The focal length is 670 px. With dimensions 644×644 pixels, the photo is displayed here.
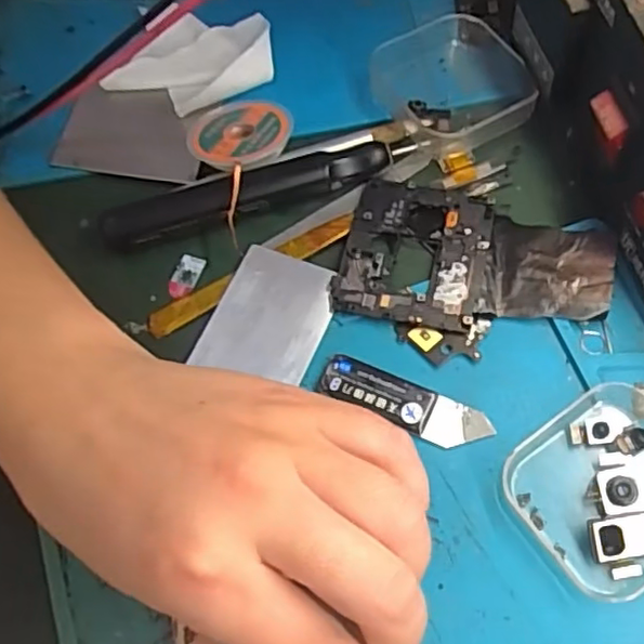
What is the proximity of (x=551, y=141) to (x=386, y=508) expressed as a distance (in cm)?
19.4

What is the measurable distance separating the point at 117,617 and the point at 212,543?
91 mm

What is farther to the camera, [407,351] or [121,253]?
[121,253]

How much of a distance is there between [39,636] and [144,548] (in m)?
0.093

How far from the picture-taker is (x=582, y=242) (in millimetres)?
271

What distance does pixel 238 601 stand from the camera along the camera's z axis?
0.173 m

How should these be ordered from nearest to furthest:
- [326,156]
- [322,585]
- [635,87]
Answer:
[322,585], [635,87], [326,156]

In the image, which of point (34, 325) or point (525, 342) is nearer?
point (34, 325)

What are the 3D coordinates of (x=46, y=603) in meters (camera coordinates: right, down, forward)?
(-0.094, 0.098, 0.241)

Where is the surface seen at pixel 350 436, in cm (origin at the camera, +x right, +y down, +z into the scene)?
(0.9, 3.5, 20.0)

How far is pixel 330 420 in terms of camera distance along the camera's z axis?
0.204 meters

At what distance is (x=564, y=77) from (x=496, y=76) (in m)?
0.061

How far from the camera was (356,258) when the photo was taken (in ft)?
0.932

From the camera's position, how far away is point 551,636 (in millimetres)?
212

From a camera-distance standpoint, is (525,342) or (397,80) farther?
(397,80)

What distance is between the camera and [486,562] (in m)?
0.226

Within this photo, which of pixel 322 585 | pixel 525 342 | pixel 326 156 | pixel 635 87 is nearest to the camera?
pixel 322 585

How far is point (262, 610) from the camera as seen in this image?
17.5 cm

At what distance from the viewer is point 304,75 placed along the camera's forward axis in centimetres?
33.5

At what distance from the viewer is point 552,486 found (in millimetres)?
233

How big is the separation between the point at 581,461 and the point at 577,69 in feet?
0.492

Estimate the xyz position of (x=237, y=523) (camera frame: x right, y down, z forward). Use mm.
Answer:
(-21, 52, 174)

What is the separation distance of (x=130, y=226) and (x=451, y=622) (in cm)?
20.3
